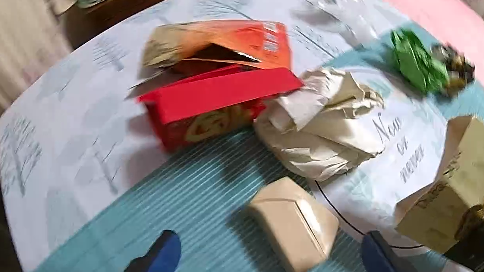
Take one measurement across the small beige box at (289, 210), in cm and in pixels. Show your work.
Physical span ≈ 5.9 cm
Opposite edges: (271, 182), (323, 262)
Apparent span = √((323 - 271)² + (262 - 182)²) = 95 px
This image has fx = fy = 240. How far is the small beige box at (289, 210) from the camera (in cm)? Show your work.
Depth = focal length × physical span / apparent span = 240 × 5.9 / 95 = 14.9 cm
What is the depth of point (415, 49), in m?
0.22
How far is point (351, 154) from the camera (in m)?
0.16
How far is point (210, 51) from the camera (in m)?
0.19
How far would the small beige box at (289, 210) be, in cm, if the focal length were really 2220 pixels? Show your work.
Depth = focal length × physical span / apparent span = 2220 × 5.9 / 95 = 137.9 cm
